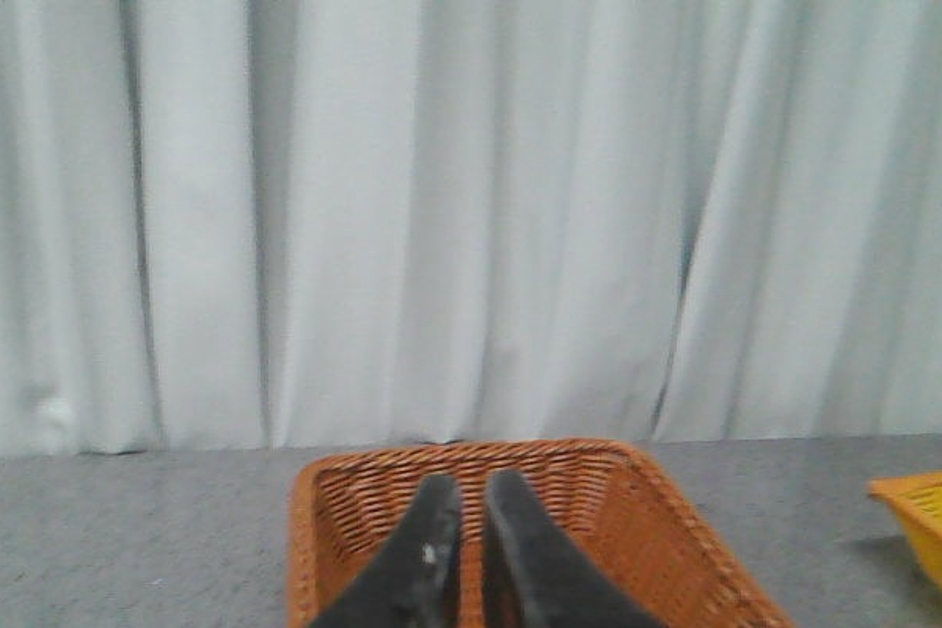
### How far ahead along the tool axis is the brown basket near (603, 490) from the TCP in mm? Leave out the unit.
368

### distance left right from fingers to the brown basket in mm? Leave out the unit. Use signs: + is right.
98

